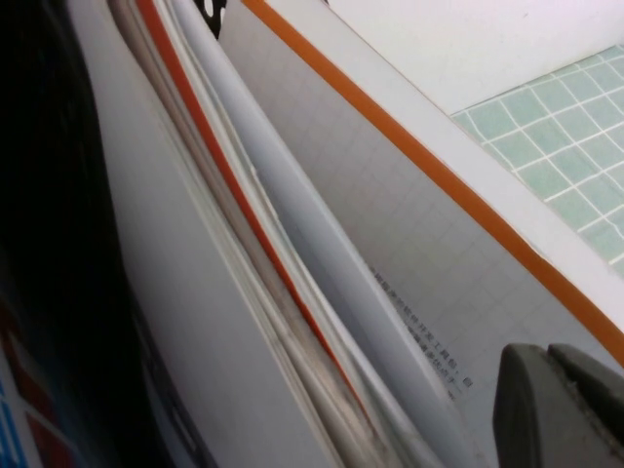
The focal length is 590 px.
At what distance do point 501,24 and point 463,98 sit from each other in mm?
101

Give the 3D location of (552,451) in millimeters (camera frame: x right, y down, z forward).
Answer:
(30, 27, 76)

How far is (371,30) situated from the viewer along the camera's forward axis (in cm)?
43.8

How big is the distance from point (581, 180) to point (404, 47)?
292 millimetres

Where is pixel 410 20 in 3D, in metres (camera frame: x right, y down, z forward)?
(0.074, -0.168, 0.457)

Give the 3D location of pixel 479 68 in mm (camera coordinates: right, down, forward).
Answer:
(168, -174, 607)

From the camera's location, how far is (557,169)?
656 millimetres

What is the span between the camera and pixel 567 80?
2.530 ft

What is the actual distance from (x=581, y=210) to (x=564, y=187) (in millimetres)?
31

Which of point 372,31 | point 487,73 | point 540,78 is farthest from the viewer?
point 540,78

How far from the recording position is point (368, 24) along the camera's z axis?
1.412ft

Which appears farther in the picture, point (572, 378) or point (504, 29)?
point (504, 29)

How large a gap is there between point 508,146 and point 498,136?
1.7cm

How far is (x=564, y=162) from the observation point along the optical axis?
66.6 cm

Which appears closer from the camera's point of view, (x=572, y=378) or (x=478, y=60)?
(x=572, y=378)

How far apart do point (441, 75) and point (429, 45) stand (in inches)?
2.54

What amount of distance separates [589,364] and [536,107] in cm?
67.5

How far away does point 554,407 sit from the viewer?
0.290ft

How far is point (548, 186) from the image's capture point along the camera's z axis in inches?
24.97

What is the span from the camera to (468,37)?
1.757 ft

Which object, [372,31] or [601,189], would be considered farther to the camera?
[601,189]

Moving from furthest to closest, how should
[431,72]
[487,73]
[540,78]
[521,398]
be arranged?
1. [540,78]
2. [487,73]
3. [431,72]
4. [521,398]

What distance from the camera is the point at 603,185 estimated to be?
658 mm
